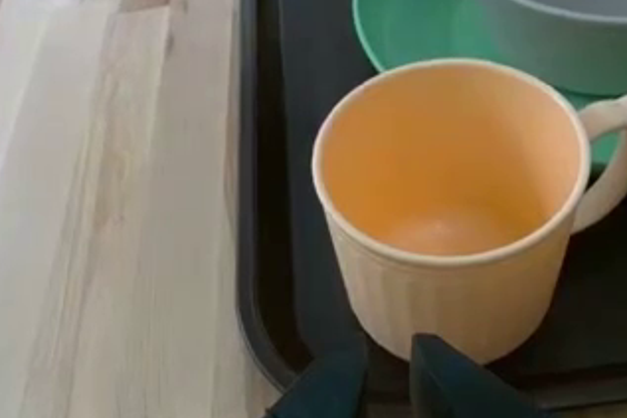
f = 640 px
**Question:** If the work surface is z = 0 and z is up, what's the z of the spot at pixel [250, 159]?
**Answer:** Measured up from the work surface, the spot at pixel [250, 159] is at 2.2 cm.

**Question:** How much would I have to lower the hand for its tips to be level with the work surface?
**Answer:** The fingertips are 13.8 cm off the work surface.

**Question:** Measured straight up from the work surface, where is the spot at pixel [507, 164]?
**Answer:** Relative to the work surface, the height of the spot at pixel [507, 164] is 5.4 cm.

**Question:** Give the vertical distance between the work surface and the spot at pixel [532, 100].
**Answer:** The spot at pixel [532, 100] is 8.4 cm above the work surface.

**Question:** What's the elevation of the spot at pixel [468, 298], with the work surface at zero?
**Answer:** The spot at pixel [468, 298] is 6.3 cm above the work surface.

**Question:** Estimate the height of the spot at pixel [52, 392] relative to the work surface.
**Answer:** Measured up from the work surface, the spot at pixel [52, 392] is at 0.0 cm.

